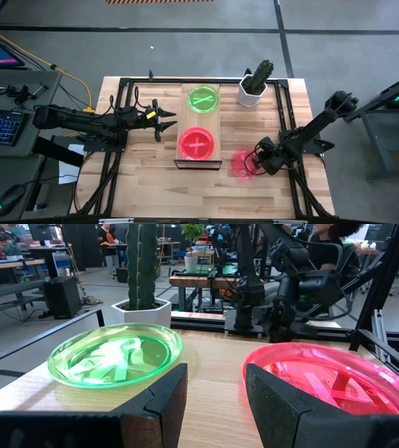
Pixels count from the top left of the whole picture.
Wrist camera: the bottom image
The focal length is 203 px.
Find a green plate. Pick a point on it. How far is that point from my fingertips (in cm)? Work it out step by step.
Where the fingertips would meet: at (219, 372), depth: about 11.0 cm
Green plate: at (115, 356), depth: about 27.4 cm
Forward = object depth - fingertip depth = 27.4 - 11.0 = 16.4 cm
Right of the fingertips: about -12.6 cm
Down from the fingertips: about 0.6 cm
Total distance = sqrt(forward^2 + right^2 + down^2) = sqrt(16.4^2 + (-12.6)^2 + 0.6^2) = 20.7 cm
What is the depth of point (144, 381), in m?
0.223
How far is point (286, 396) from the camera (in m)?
0.068
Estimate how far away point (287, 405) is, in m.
0.064
